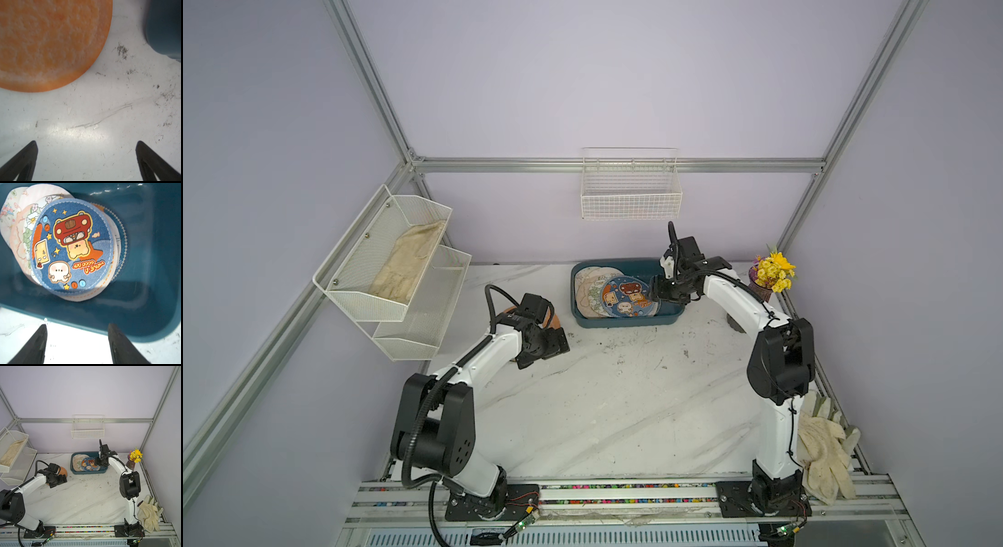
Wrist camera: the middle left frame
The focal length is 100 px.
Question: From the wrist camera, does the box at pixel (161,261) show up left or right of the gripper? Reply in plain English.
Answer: Relative to the gripper, the box at pixel (161,261) is on the right.

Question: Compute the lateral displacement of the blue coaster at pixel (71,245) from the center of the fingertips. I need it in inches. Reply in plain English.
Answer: The TCP must translate sideways to align with the blue coaster at pixel (71,245), by 0.4 inches to the left.

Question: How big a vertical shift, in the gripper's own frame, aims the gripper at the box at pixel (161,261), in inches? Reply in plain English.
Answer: Seen from the wrist camera, the box at pixel (161,261) sits off the gripper axis vertically, at 1.3 inches up.

